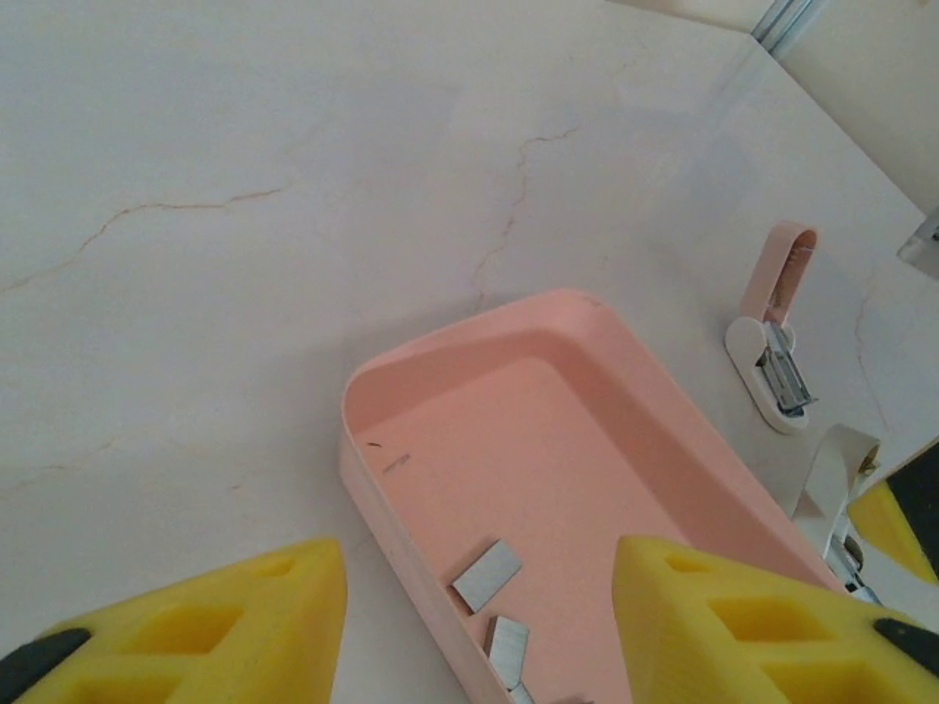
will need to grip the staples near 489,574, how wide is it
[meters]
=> I'd estimate 0.013 meters.
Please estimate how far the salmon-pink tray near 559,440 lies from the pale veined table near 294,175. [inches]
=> Roughly 7.1 inches in a straight line.
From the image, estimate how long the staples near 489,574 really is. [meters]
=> It comes to about 0.026 meters.
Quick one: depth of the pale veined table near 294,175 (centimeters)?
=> I'd say 28.3 centimeters.
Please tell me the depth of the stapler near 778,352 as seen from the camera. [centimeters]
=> The stapler near 778,352 sits about 31.3 centimeters away.
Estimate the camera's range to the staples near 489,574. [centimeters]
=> Around 20.2 centimeters.
